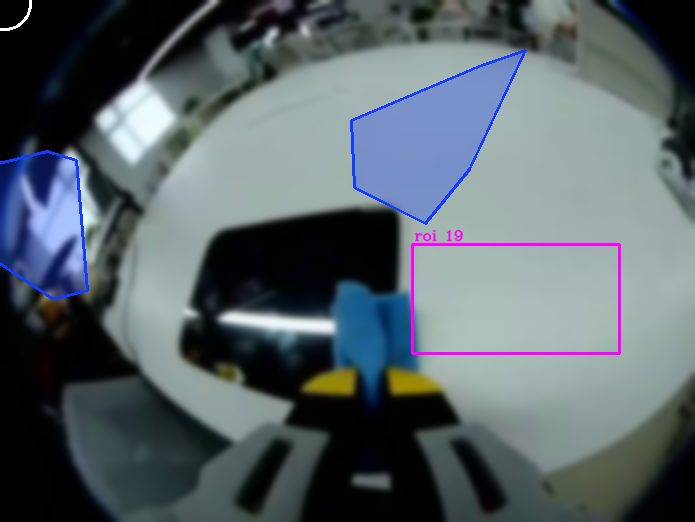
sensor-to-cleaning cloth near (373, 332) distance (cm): 11
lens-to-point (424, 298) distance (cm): 15
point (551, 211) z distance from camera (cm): 14
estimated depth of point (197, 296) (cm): 21
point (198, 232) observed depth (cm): 28
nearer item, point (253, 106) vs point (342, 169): point (342, 169)
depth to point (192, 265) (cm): 24
